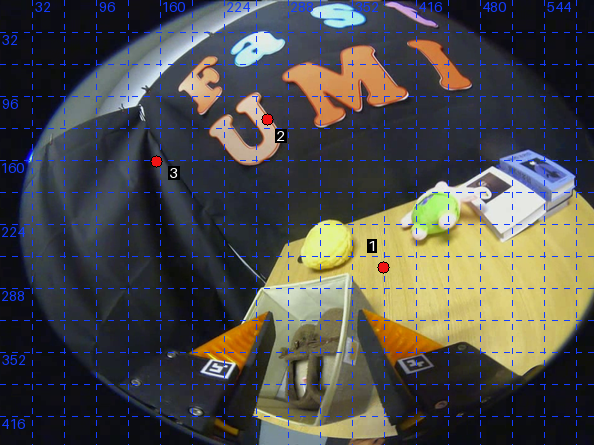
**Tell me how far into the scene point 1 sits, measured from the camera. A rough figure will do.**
18 inches

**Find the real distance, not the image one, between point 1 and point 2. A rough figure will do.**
28 inches

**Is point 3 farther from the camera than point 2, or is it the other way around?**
Point 3

